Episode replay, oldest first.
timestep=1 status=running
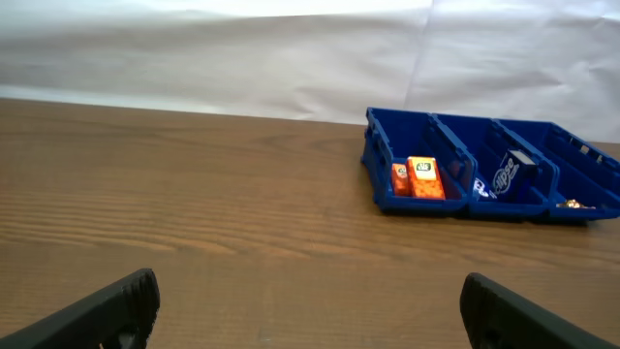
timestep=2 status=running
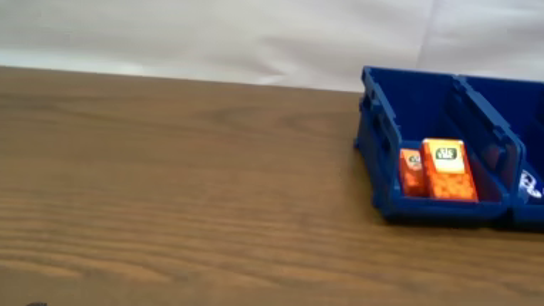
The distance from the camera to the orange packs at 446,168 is 39 centimetres.
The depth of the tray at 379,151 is 40 centimetres.
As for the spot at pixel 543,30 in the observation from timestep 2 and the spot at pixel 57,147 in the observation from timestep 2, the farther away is the spot at pixel 543,30 in the observation from timestep 2.
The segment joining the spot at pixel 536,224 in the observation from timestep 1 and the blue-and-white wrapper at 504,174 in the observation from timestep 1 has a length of 7 centimetres.
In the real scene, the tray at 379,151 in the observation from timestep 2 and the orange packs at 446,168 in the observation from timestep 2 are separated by 6 centimetres, point to point.
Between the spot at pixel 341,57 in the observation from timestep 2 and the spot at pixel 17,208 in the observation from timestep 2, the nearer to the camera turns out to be the spot at pixel 17,208 in the observation from timestep 2.
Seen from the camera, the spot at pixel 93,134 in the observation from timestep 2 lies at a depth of 47 centimetres.
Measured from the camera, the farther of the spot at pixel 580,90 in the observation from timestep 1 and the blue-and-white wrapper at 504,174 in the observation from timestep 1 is the spot at pixel 580,90 in the observation from timestep 1.
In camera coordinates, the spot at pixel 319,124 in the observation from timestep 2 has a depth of 53 centimetres.
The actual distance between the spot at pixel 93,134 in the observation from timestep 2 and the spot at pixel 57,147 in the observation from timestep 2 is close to 4 centimetres.
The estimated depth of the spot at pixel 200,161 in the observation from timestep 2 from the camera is 44 centimetres.
